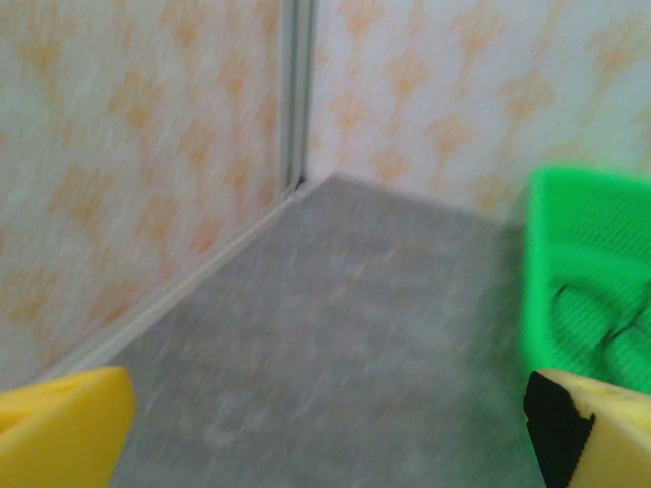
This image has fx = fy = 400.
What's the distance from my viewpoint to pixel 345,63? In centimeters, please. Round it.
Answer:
The depth is 53 centimeters.
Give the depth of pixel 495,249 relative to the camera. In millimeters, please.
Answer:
480 millimeters.
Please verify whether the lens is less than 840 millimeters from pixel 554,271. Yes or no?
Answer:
Yes.
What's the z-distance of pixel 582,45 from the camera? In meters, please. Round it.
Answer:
0.41 meters from the camera.
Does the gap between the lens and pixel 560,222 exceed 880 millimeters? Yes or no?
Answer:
No.
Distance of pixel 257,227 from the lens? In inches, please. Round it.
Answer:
Close to 20 inches.
